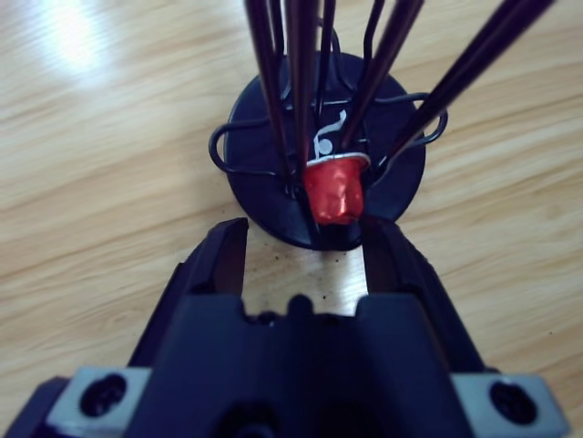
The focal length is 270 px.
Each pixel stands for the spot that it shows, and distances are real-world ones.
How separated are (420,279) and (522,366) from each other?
5.29 inches

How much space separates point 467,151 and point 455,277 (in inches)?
2.87

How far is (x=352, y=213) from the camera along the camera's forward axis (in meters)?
0.115

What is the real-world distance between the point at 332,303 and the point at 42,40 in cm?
23.7

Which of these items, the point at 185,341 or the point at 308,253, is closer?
the point at 185,341

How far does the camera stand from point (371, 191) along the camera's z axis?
148mm

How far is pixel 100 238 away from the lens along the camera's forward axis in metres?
0.151

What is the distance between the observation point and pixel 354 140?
0.472 ft

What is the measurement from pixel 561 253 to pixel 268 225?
169 millimetres

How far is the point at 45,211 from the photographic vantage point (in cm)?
15.2

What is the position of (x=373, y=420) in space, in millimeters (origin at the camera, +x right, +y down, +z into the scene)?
(11, 29, 41)

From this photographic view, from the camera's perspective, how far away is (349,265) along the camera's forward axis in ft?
0.497

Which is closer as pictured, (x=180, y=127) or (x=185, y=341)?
(x=185, y=341)

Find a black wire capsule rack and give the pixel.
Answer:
[302, 100]

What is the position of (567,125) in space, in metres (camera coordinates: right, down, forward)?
(0.162, -0.064, 0.158)

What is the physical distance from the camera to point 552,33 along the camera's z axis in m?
0.161

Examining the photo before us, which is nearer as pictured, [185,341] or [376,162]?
[185,341]

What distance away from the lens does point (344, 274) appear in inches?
5.96

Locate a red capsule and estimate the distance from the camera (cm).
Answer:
(334, 191), 11.2 cm
